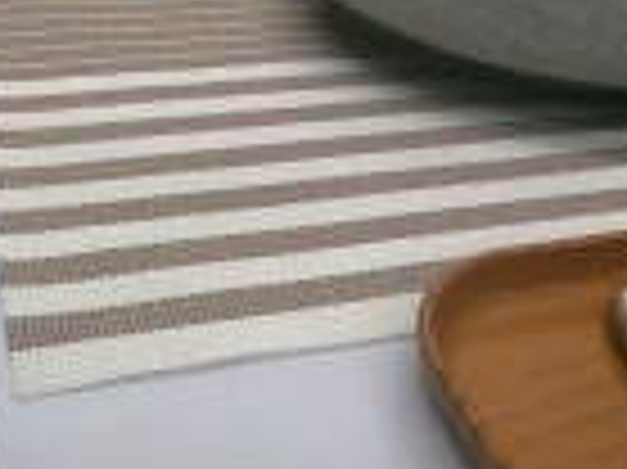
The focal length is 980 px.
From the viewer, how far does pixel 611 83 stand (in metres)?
0.302

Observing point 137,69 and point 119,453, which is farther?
point 137,69

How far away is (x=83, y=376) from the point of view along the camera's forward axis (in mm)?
208

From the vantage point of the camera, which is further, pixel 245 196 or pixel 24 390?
pixel 245 196

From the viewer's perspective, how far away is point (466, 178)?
0.943ft

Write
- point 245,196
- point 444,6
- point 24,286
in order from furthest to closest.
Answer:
1. point 444,6
2. point 245,196
3. point 24,286

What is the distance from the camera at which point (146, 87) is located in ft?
1.060

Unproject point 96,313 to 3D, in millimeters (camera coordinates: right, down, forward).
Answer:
(-50, 18, 225)

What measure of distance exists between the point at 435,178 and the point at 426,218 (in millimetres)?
23

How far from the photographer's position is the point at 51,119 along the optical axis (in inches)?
11.83

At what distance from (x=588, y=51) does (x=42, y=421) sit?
0.236 metres

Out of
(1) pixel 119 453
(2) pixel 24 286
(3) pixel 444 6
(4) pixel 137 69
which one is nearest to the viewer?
(1) pixel 119 453

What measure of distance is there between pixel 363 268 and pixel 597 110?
0.128 meters

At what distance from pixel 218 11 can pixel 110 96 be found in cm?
8.5

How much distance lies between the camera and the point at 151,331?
0.221 m

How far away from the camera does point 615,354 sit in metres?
0.221

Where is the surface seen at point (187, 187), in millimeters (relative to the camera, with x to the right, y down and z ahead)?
(-35, -13, 273)

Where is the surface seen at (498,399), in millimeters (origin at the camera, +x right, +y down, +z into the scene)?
(39, 34, 205)

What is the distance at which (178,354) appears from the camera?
0.215 metres

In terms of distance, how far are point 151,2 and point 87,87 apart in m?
0.078

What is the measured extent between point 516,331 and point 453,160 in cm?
8.4

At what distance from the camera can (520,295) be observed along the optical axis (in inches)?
9.17
